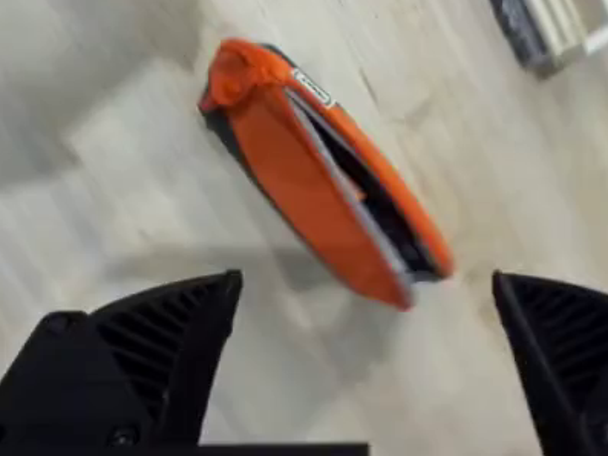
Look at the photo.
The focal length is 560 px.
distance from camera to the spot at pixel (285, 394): 17.9 inches.
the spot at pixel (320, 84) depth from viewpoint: 17.9 inches.
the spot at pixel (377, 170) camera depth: 14.5 inches.
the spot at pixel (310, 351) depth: 18.0 inches.
